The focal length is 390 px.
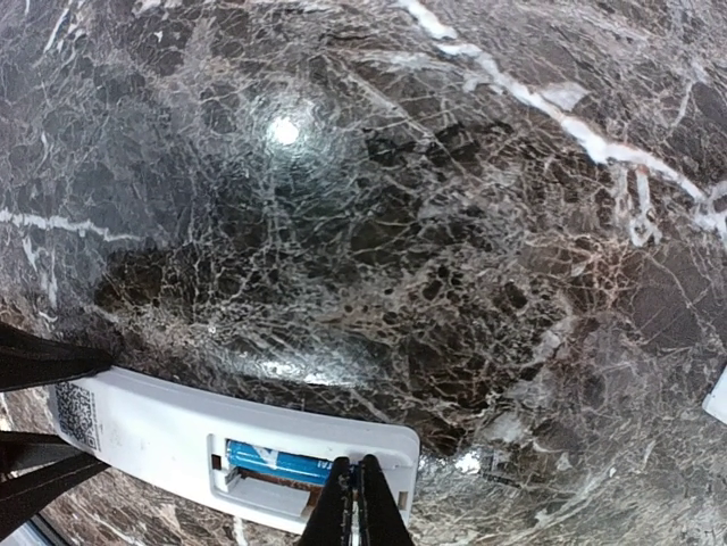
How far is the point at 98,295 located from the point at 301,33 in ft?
0.410

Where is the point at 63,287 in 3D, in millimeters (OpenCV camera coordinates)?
(-131, 6, 142)

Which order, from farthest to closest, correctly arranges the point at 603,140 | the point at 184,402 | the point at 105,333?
the point at 105,333, the point at 184,402, the point at 603,140

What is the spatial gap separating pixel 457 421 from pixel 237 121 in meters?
0.113

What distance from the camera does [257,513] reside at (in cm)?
10.2

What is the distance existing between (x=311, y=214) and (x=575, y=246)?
7.4cm

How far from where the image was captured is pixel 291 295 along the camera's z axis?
0.373 ft

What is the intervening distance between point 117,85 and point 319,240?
107 millimetres

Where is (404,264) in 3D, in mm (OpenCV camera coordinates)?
(14, -3, 105)

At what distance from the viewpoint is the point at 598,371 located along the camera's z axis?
3.70 inches

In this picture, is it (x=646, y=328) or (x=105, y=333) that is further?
(x=105, y=333)

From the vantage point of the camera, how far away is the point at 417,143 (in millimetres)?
100

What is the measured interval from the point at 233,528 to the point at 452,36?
19.3 cm

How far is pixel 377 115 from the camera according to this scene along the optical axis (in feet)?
0.333

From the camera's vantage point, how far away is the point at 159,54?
11.7cm

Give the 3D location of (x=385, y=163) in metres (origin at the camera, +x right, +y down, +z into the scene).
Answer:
(0.009, -0.030, 0.103)

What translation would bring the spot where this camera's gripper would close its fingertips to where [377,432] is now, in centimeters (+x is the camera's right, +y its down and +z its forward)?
(0.6, -0.8, 0.8)

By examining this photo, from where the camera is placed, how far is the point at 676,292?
86 millimetres

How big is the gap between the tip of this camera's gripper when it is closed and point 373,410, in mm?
22

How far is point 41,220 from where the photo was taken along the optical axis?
142mm

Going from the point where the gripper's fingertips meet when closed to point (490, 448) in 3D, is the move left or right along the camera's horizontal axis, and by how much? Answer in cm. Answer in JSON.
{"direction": "right", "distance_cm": 4.1}

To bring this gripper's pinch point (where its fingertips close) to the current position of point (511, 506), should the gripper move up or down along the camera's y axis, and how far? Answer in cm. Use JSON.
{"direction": "down", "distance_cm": 2.4}

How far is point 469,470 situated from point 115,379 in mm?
125

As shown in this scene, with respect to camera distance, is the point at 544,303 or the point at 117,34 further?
the point at 117,34

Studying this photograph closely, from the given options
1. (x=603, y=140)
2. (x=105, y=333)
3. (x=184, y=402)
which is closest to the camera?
(x=603, y=140)

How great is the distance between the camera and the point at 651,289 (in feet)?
0.288

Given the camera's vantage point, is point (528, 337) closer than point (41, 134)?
Yes
